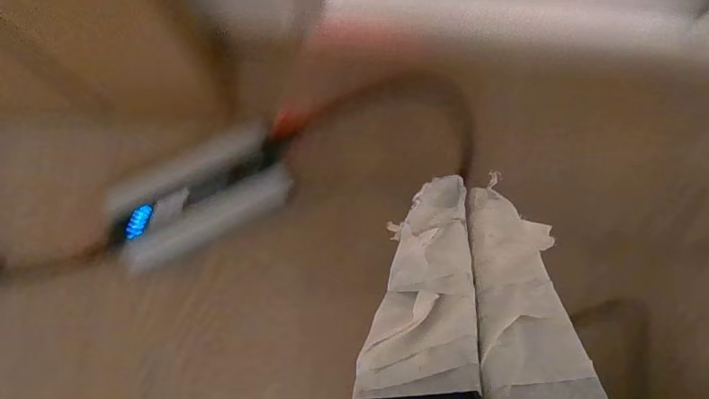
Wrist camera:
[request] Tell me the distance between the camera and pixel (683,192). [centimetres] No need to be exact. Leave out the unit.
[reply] 83
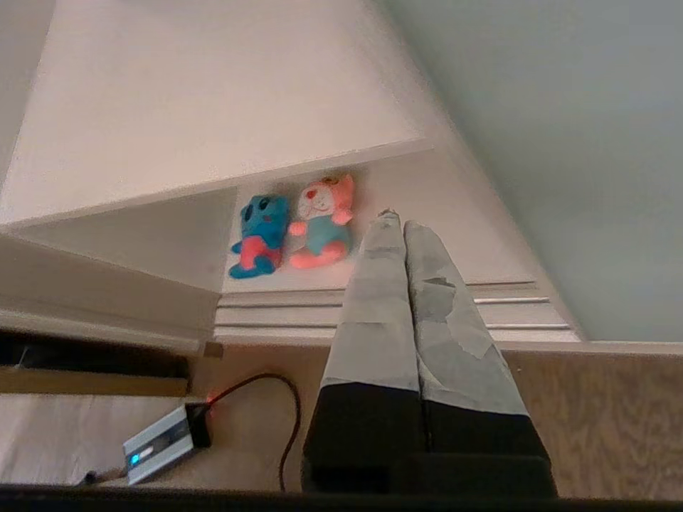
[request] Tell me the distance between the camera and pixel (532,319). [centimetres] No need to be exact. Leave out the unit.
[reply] 72
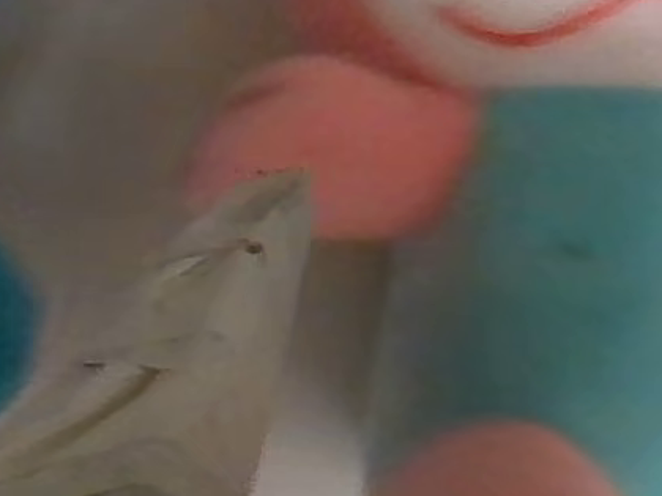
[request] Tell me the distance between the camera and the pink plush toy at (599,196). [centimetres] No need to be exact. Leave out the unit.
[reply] 19
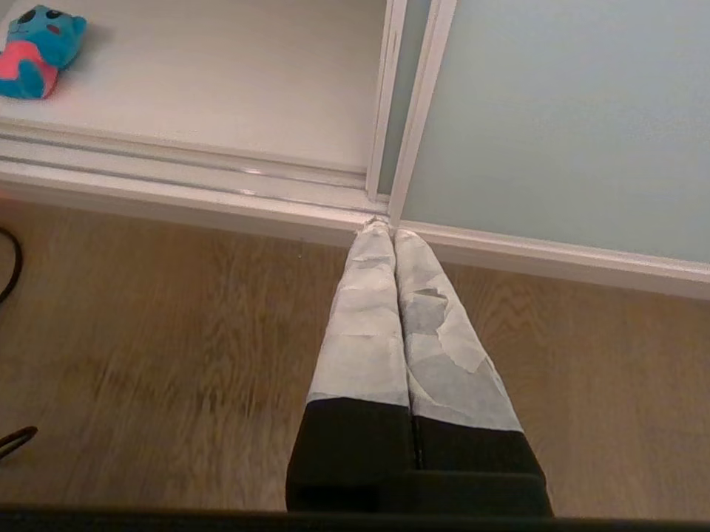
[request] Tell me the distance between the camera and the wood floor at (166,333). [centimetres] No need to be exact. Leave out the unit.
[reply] 73
